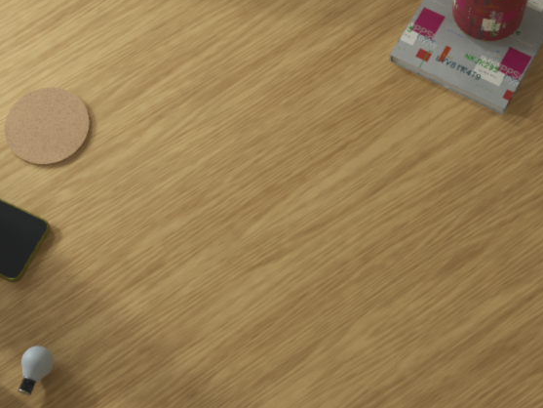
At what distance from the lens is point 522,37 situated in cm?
125.8

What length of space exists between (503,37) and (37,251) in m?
0.52

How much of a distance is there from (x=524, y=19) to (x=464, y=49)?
7.3cm

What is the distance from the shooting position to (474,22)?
48.41 inches

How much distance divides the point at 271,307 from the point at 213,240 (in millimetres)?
90

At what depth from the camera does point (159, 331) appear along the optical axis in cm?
117.0

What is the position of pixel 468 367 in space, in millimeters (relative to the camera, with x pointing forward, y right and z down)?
(1141, 185, 153)

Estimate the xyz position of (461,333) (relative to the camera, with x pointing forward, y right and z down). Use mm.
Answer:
(1154, 180, 122)

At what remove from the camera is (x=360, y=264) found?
1186 mm

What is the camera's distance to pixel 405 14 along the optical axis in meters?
1.29

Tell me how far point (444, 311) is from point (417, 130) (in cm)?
19.4

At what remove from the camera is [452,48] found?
49.51 inches

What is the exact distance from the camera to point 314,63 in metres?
1.27

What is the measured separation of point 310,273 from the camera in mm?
1185

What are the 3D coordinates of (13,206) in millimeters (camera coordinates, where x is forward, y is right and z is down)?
(1219, -257, 2)

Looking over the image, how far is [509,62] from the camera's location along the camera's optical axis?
1248 mm

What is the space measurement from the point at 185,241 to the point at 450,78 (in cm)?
31.7
